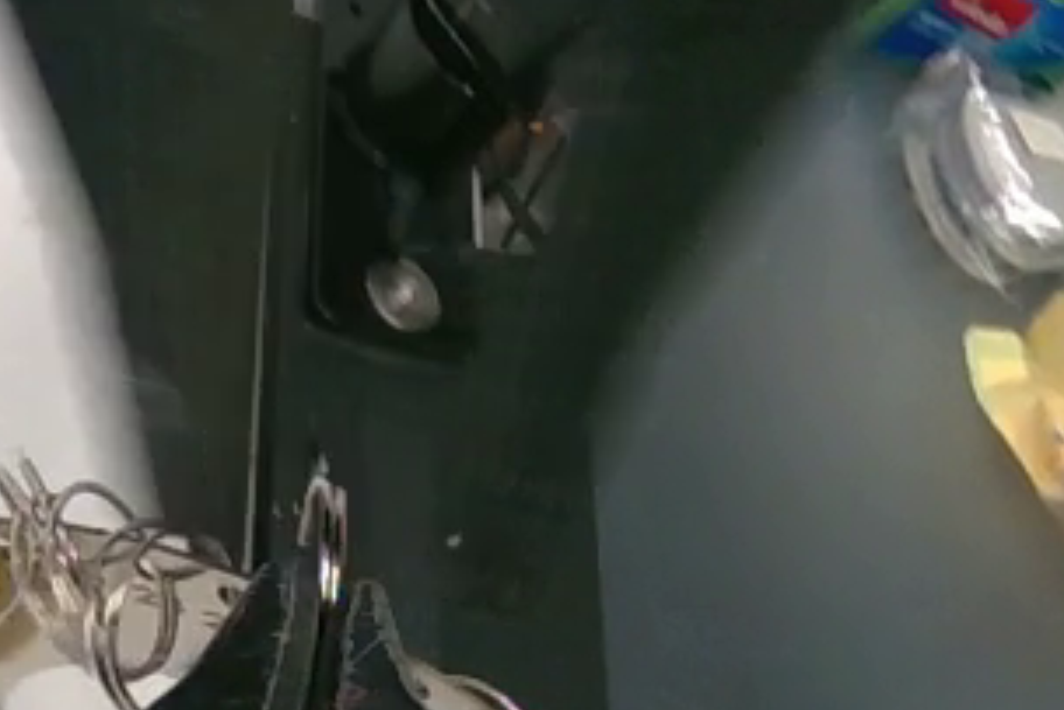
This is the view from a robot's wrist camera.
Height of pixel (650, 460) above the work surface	0.0 centimeters
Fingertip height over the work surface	24.8 centimeters
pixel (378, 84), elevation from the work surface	3.2 centimeters
